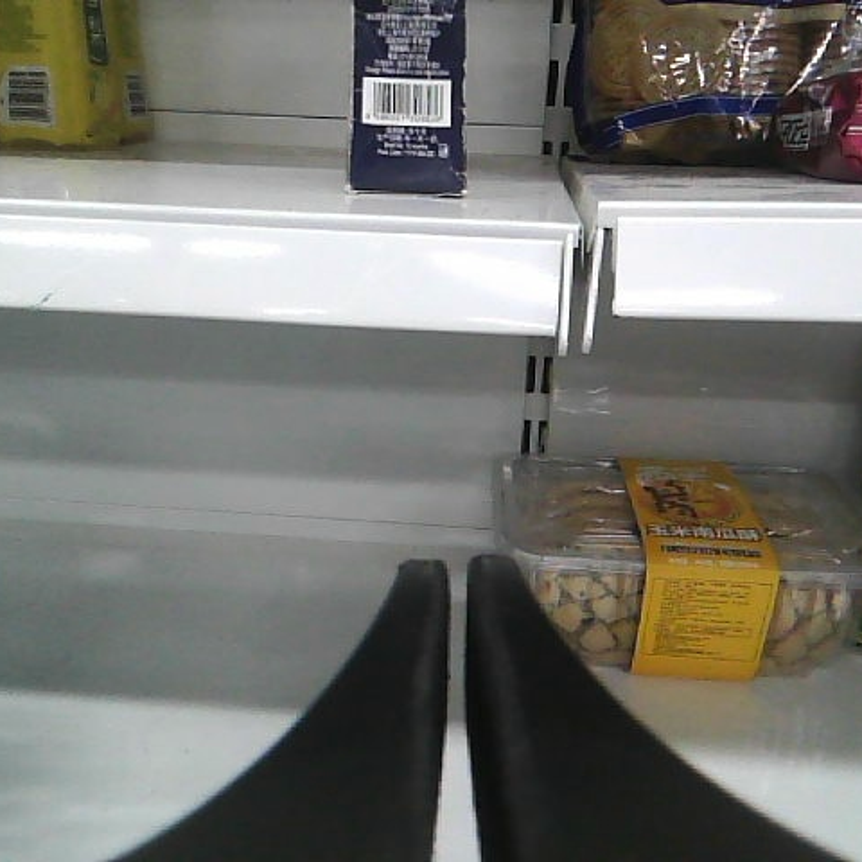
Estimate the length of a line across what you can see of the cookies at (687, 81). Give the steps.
Physical size ≈ 11.0 cm
Opposite edges: (583, 79), (795, 84)
Size in pixels = √((795 − 583)² + (84 − 79)²) = 212 px
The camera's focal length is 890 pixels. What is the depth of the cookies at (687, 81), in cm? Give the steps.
Depth = focal length × physical size / size in pixels = 890 × 11.0 / 212 = 46.2 cm
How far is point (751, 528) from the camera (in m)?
0.526
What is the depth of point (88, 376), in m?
0.665
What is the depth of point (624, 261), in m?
0.250
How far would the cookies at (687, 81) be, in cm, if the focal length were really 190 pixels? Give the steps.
Depth = focal length × physical size / size in pixels = 190 × 11.0 / 212 = 9.9 cm
